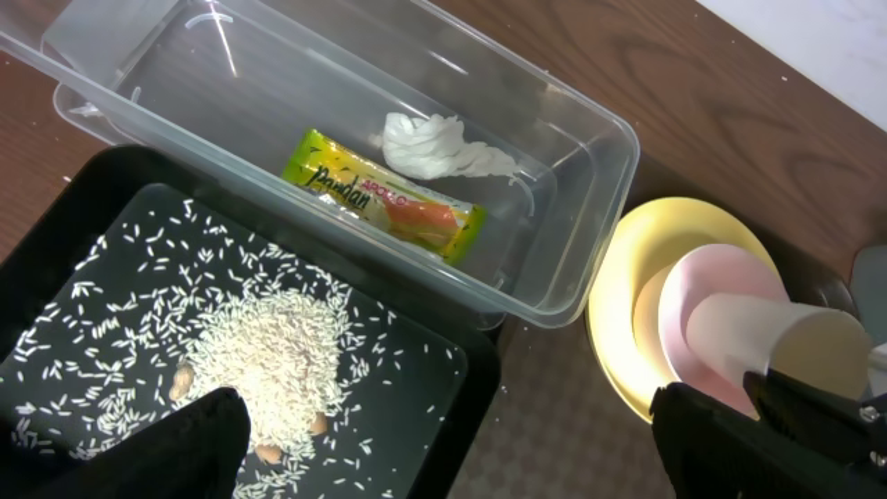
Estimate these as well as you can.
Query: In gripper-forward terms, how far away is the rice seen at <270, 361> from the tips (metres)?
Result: About 0.154 metres, forward only.
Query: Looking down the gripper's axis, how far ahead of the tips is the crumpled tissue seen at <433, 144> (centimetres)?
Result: About 23.2 centimetres along the axis.
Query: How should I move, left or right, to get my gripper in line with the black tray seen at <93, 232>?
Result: Left, that's it.
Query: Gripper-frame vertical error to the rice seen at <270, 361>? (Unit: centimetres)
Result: The TCP, moving up or down in the gripper frame to center on the rice seen at <270, 361>, needs to go 11.7 centimetres down.
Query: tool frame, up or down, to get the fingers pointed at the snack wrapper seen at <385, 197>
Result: The gripper should go down.
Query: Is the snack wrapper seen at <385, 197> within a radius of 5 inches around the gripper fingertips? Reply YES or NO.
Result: NO
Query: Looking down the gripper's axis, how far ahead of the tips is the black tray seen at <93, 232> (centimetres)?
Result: Looks like 17.9 centimetres.
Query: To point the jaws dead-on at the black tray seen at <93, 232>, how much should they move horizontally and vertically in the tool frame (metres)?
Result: It's 0.217 metres to the left and 0.038 metres down.
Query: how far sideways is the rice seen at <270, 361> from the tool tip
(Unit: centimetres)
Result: 11.2 centimetres to the left or so.
